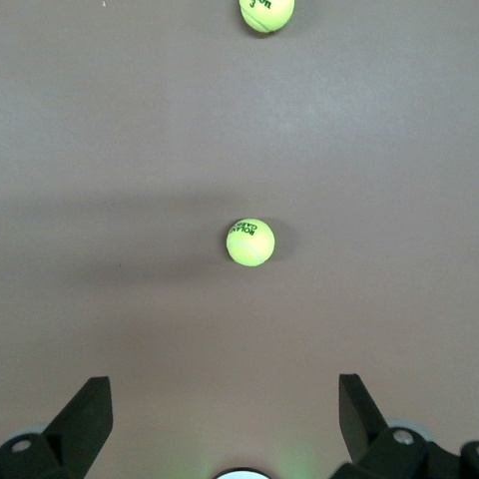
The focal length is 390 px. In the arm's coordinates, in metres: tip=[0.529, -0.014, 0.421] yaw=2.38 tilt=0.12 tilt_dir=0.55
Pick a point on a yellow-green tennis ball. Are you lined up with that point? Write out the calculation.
Yellow-green tennis ball: pixel (251, 239)
Going straight down, the gripper lands at: (248, 219)
Gap right in the picture ≈ 0.005 m
Gap up in the picture ≈ -0.021 m
Picture right, in the arm's axes = (cos(yaw), sin(yaw)) = (cos(2.38), sin(2.38)) = (-0.724, 0.690)
Picture up, in the arm's axes = (-sin(yaw), cos(yaw)) = (-0.690, -0.724)
Move = gap right × picture right + gap up × picture up = 0.005 × (-0.724, 0.690) + (-0.021) × (-0.690, -0.724) = (0.011, 0.019) m
New position = tip + move = (0.529, -0.014) + (0.011, 0.019) = (0.540, 0.005) m
Distance to move = √(0.011² + 0.019²) = 0.022 m
Lined up (within 0.02 m)? 0.022 ≥ 0.02, so no
